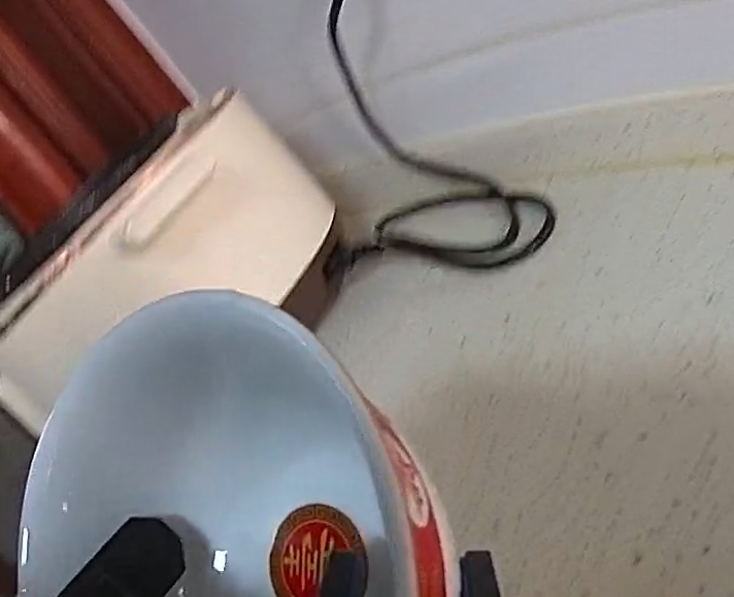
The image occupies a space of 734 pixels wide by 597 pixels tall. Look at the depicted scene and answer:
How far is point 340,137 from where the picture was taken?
1.582 feet

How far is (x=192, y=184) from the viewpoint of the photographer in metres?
0.330

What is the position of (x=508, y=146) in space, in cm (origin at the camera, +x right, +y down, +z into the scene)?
(8.8, -9.9, 39.0)

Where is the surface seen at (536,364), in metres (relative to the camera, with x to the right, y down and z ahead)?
(0.077, 0.029, 0.280)

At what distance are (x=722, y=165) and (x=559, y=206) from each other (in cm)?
10.2

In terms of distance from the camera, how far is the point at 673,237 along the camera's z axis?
0.949ft

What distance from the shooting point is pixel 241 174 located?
36.7 cm

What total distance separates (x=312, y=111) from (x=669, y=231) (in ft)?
0.945

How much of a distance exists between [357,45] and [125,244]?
205mm

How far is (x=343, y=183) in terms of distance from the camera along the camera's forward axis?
509 mm

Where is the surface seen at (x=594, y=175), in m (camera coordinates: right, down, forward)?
(0.135, -0.078, 0.364)

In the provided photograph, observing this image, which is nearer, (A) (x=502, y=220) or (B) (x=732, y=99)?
(B) (x=732, y=99)

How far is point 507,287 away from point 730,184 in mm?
135

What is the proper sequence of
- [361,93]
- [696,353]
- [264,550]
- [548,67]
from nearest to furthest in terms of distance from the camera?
[264,550] → [696,353] → [548,67] → [361,93]

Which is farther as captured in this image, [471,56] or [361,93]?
[361,93]

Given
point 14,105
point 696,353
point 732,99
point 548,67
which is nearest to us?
point 696,353

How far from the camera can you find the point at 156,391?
0.476 feet

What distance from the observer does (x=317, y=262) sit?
1.318ft

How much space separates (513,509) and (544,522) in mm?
15

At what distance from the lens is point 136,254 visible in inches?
12.67

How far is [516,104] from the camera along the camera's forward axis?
1.208 ft

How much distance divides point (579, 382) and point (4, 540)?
1.891 ft
